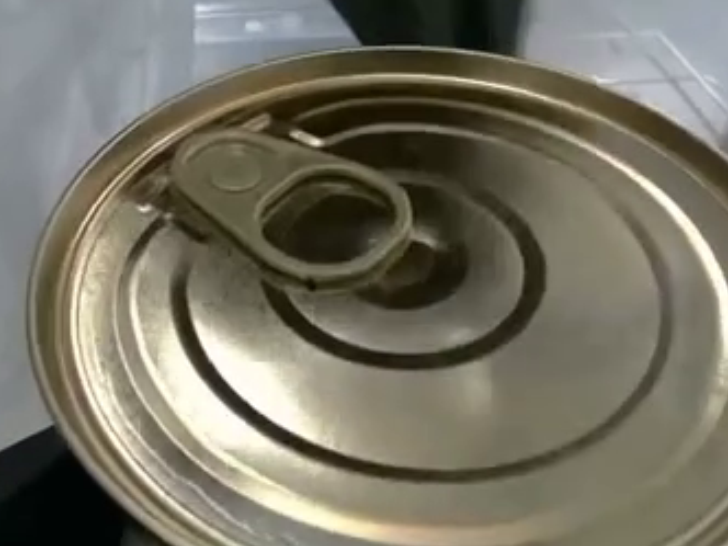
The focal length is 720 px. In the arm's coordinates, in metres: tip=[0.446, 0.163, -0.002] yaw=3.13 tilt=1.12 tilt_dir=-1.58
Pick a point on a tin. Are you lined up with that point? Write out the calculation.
Tin: at (437, 351)
Spot straight below the gripper: (417, 438)
Error right in the image ≈ 0.000 m
Error up in the image ≈ -0.011 m, ignoring height (the point only appears above the landing spot because of the viewpoint)
Image right, in the arm's axes = (cos(yaw), sin(yaw)) = (cos(3.13), sin(3.13)) = (-1.000, 0.012)
Image up, in the arm's axes = (-sin(yaw), cos(yaw)) = (-0.012, -1.000)
Move = error right · image right + error up · image up = 0.000 · (-1.000, 0.012) + (-0.011) · (-0.012, -1.000) = (0.000, 0.011) m
New position = tip + move = (0.446, 0.163) + (0.000, 0.011) = (0.446, 0.174) m
Distance to move = √(0.000² + 0.011²) = 0.011 m
Lined up (within 0.02 m)? 0.011 < 0.02, so yes
